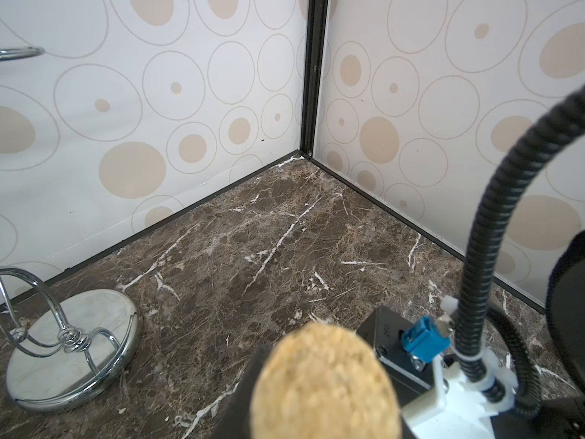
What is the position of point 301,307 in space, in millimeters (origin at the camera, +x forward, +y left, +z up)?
(400, -15, -134)

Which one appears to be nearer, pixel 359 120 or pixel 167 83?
pixel 167 83

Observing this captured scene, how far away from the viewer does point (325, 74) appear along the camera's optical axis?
590 millimetres

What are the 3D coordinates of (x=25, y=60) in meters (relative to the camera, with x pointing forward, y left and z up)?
(0.311, 0.315, 0.176)

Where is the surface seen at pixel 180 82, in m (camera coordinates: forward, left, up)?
(0.433, 0.191, 0.220)

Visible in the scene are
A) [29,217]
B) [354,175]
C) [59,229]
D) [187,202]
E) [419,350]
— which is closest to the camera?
[419,350]

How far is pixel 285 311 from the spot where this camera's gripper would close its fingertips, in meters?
0.314

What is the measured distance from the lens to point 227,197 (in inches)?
22.15

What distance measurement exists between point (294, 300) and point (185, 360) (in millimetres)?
171

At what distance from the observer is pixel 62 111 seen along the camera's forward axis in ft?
1.174

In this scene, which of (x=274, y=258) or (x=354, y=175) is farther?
(x=354, y=175)

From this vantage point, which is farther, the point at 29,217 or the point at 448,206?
the point at 448,206

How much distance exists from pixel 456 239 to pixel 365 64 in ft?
1.350

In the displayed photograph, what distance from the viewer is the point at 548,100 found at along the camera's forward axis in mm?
329

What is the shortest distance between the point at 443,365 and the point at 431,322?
28mm

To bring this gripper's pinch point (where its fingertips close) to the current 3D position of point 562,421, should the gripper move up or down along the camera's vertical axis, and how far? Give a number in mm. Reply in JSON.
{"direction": "down", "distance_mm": 43}

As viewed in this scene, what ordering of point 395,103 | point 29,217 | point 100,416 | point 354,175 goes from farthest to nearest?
point 354,175 → point 395,103 → point 29,217 → point 100,416

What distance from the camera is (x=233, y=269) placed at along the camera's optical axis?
0.443 m

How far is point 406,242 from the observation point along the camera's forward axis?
491mm

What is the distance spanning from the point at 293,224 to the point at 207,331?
0.791ft

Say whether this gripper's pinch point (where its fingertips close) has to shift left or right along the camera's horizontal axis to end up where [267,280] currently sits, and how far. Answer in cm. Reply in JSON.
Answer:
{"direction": "left", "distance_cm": 5.0}

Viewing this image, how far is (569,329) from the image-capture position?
0.081m

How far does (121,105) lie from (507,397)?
0.524 m

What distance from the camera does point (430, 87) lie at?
436 mm

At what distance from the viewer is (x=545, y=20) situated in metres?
0.300

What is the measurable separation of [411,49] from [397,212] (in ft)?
1.096

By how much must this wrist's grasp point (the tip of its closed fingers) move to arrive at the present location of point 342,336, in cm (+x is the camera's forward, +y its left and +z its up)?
(-1.9, -0.9, 1.6)
